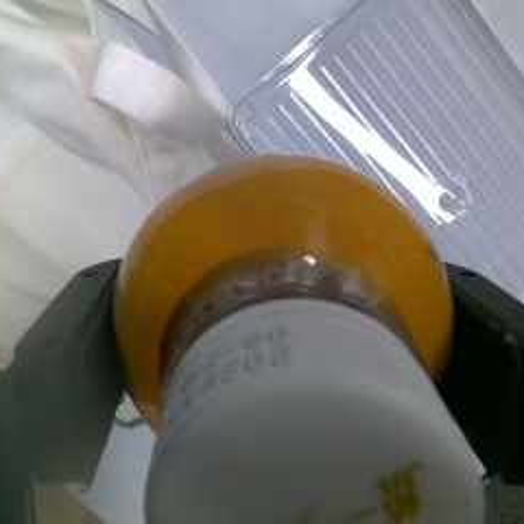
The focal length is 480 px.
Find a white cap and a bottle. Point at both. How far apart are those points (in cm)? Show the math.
White cap: pixel (311, 435), depth: about 5.1 cm
Bottle: pixel (282, 300), depth: about 6.6 cm
Difference across the image: about 1.3 cm
Depth difference = 6.6 - 5.1 = 1.5 cm
Total distance = sqrt(difference across the image^2 + depth difference^2) = sqrt(1.3^2 + 1.5^2) = 2.0 cm
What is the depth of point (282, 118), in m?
0.295
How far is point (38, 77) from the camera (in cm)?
23.3
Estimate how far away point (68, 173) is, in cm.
30.7
